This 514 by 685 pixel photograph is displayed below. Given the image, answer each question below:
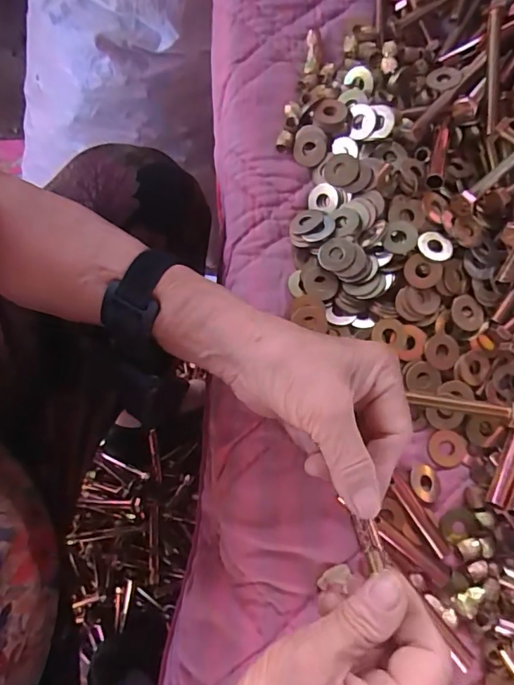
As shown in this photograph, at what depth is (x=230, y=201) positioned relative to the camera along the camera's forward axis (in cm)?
36.2

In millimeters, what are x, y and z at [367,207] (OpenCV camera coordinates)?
(78, -96, 343)

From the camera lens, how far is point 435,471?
33.0 centimetres

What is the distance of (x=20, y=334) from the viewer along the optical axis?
14.38 inches

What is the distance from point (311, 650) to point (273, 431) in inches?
5.36

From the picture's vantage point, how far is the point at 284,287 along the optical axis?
342mm

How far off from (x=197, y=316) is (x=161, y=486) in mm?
493

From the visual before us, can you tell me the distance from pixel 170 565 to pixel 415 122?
597mm

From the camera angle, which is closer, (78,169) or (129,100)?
(78,169)

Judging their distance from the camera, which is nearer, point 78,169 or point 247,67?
point 78,169

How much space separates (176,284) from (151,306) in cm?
2.0

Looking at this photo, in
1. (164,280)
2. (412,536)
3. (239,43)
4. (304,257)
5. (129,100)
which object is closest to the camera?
(164,280)

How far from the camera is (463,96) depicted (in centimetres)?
35.5

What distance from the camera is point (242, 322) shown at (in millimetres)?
261

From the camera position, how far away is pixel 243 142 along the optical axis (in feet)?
1.194

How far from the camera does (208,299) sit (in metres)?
0.272

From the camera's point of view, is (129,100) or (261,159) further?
(129,100)

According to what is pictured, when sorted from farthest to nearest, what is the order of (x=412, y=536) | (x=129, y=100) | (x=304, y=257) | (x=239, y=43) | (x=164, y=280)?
1. (x=129, y=100)
2. (x=239, y=43)
3. (x=304, y=257)
4. (x=412, y=536)
5. (x=164, y=280)

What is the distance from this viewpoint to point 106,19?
57.0 centimetres

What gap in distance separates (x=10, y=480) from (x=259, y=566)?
0.207 metres

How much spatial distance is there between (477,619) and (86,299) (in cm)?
31.4

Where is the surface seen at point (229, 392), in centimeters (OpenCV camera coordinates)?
(-2.0, 3.6, 34.2)

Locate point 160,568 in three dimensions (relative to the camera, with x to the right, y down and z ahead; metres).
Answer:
(-0.131, 0.307, 0.640)
